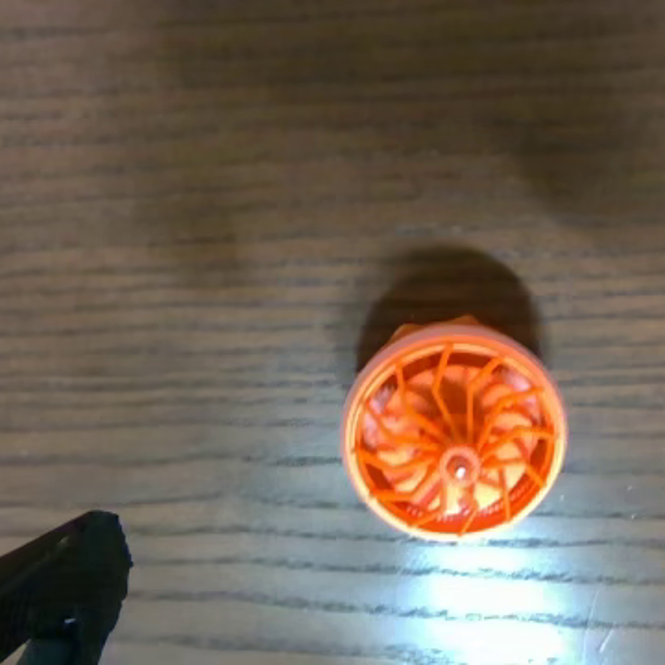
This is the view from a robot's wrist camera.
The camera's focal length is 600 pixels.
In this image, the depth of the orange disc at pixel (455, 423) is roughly 135mm.
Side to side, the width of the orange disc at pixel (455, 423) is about 50mm.
